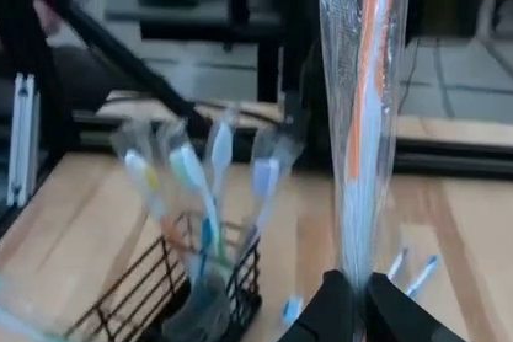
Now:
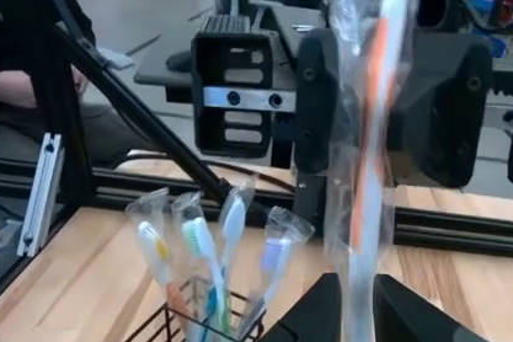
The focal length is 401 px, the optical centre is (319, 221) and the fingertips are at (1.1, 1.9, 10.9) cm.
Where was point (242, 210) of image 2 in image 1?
[229, 136]
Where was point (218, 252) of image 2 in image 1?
[208, 181]
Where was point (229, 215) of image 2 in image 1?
[216, 141]
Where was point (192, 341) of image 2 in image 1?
[191, 271]
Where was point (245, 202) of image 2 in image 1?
[230, 128]
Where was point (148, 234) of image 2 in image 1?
[135, 163]
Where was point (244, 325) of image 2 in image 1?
[239, 253]
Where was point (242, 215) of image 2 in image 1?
[229, 141]
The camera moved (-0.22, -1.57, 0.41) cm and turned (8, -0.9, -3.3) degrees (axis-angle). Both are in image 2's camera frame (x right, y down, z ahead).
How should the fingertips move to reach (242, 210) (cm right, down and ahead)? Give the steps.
Same point in image 1: (229, 136)
Lens distortion: small
Corrected for the turn = (229, 136) rotated by (-8, 0.9, 3.3) degrees = (241, 189)
Parallax in y = 189 - 210 = -21 px
Pixels from centre = 189 - 221 = -32 px
Depth = (focal length * move down - pixels from centre * move ahead) / parallax = (401 * (-1.57) - (-32) * 0.41) / (-21) = (-629.57 - (-13.12)) / (-21) = -616.45 / (-21) = 29.4 cm
Right of the camera = (x - centre x) * depth / focal length = (242 - 319) * 29.4 / 401 = -5.6 cm
Down from the camera = (y - centre y) * depth / focal length = (210 - 221) * 29.4 / 401 = -0.8 cm
Offset = (right, down, depth) - fingertips = (-5.6, -0.8, 29.4) - (1.1, 1.9, 10.9) = (-6.7, -2.7, 18.5) cm
Between the fingers? no
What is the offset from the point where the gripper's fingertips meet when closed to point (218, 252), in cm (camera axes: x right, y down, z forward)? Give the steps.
Same point in image 1: (208, 181)
Lens distortion: small
Corrected for the turn = (208, 181) rotated by (-8, 0.9, 3.3) degrees = (216, 231)
Parallax in y = 231 - 252 = -21 px
Pixels from centre = 231 - 221 = 10 px
Depth = (focal length * move down - pixels from centre * move ahead) / parallax = (401 * (-1.57) - 10 * 0.41) / (-21) = (-629.57 - 4.1) / (-21) = -633.67 / (-21) = 30.2 cm
Right of the camera = (x - centre x) * depth / focal length = (218 - 319) * 30.2 / 401 = -7.6 cm
Down from the camera = (y - centre y) * depth / focal length = (252 - 221) * 30.2 / 401 = 2.3 cm
Offset = (right, down, depth) - fingertips = (-7.6, 2.3, 30.2) - (1.1, 1.9, 10.9) = (-8.7, 0.4, 19.3) cm
Between the fingers? no
